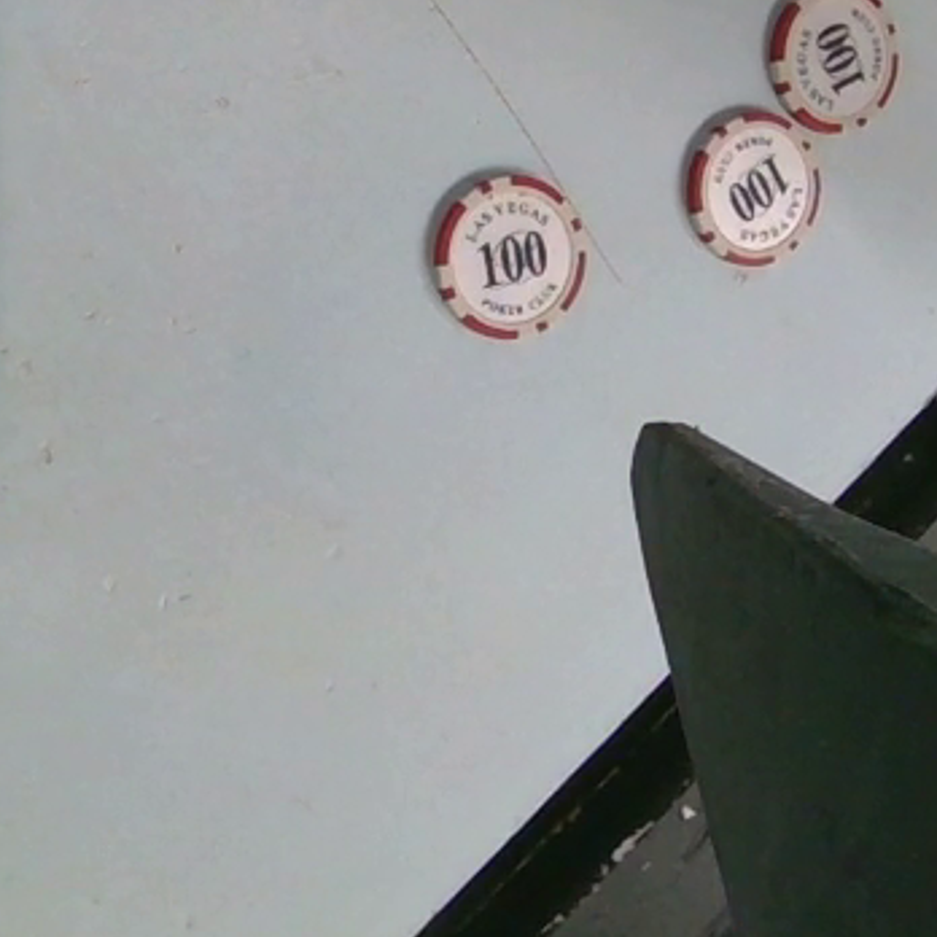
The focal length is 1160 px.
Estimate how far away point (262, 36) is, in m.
0.261
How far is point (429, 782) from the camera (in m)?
0.292
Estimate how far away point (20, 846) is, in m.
0.262
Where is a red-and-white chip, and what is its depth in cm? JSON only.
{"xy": [512, 232], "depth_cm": 28.2}
